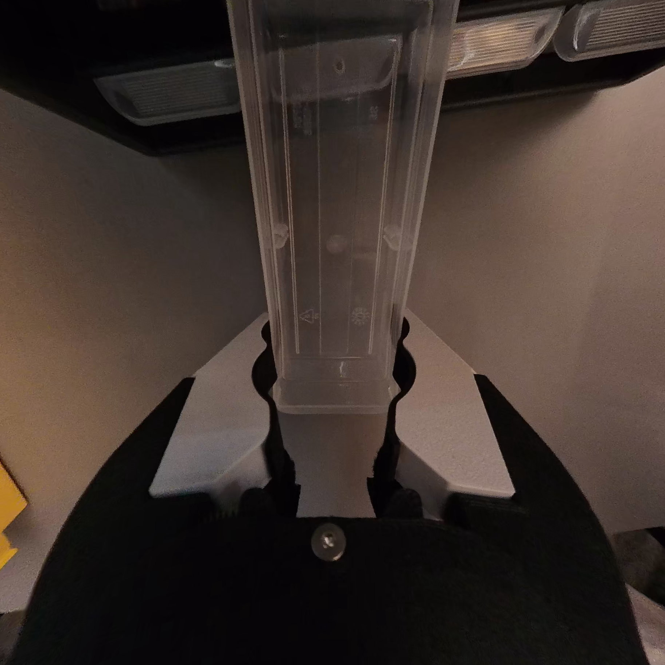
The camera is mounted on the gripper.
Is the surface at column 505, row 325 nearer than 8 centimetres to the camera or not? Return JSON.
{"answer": false}

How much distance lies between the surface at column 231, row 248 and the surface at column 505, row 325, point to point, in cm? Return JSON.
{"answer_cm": 19.5}

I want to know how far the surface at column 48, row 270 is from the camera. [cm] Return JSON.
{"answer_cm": 18.8}

